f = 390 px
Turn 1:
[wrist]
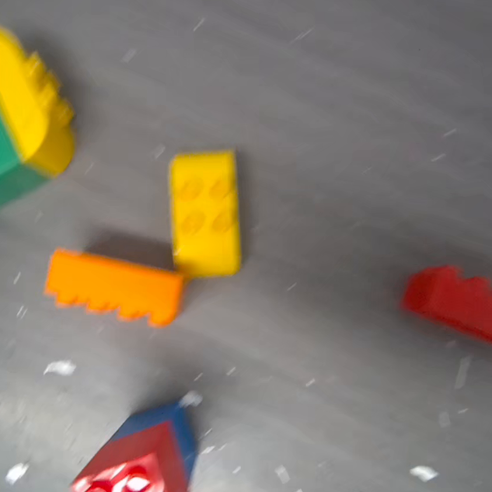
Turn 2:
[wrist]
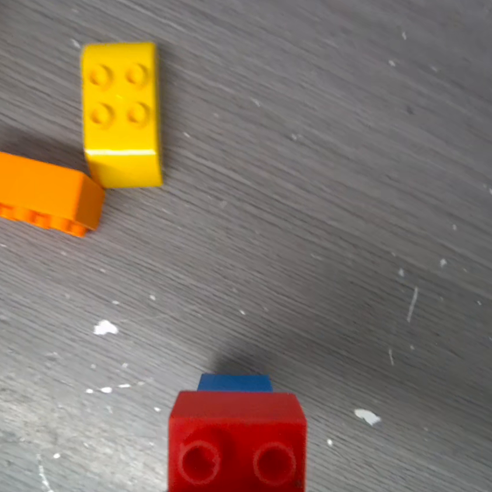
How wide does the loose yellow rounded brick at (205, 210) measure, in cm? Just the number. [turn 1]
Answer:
3.4
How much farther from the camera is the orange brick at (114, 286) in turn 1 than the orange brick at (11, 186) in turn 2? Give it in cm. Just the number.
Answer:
2.6
